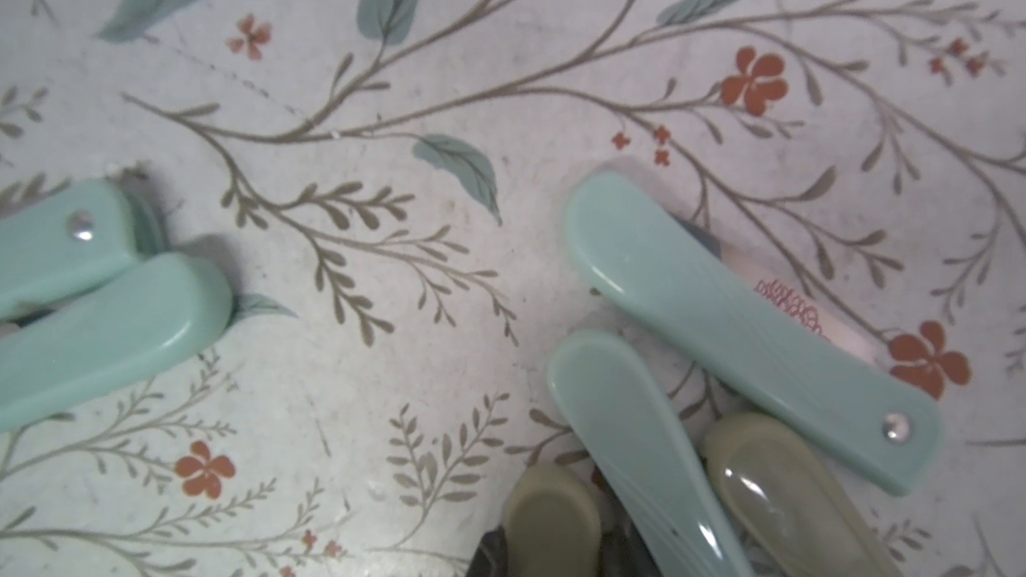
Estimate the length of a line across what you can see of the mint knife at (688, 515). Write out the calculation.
Real size ≈ 1.9 cm
Opposite edges: (643, 539), (718, 500)
Size in the image = √((718 - 643)² + (539 - 500)²) = 85 px
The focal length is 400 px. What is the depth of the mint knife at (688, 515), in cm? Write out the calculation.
Distance = focal length × real size / size in the image = 400 × 1.9 / 85 = 8.9 cm
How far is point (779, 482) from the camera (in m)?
0.092
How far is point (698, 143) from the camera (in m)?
0.098
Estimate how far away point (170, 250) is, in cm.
10.2
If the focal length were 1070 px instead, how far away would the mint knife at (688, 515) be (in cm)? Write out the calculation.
Distance = focal length × real size / size in the image = 1070 × 1.9 / 85 = 23.9 cm
